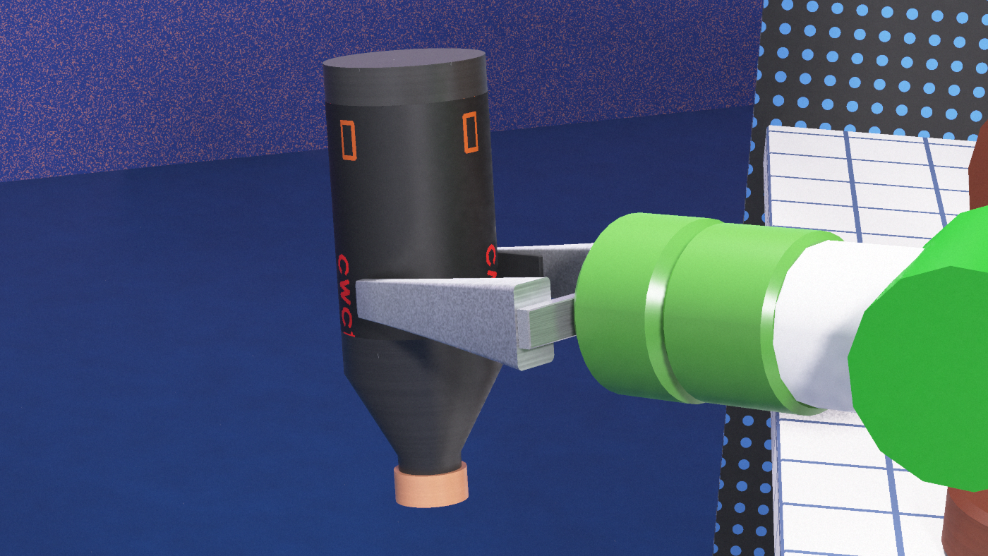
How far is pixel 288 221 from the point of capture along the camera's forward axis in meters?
3.959

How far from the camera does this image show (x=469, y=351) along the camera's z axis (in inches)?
42.43

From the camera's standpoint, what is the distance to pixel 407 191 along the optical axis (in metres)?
1.119

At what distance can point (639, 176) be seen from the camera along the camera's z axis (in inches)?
168.06

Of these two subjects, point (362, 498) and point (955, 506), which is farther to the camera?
point (362, 498)

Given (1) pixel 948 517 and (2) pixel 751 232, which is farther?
(1) pixel 948 517

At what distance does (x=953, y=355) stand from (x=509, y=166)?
333.8 centimetres

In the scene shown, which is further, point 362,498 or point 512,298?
point 362,498

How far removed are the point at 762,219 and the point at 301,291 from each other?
1.672m

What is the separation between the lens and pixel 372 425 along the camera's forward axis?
3.259 m

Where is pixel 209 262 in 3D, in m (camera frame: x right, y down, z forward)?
(-0.374, -0.020, 3.770)

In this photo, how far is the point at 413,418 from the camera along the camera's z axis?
1145 mm

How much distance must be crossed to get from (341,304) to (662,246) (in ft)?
0.534

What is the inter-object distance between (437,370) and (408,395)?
16 mm

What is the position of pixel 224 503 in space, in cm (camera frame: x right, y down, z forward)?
(-28.4, 23.8, 302.6)

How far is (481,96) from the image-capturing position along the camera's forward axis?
3.716 ft

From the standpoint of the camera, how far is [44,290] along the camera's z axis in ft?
11.907

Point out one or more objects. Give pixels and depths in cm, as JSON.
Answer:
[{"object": "bottle", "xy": [413, 229], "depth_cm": 112.2}]
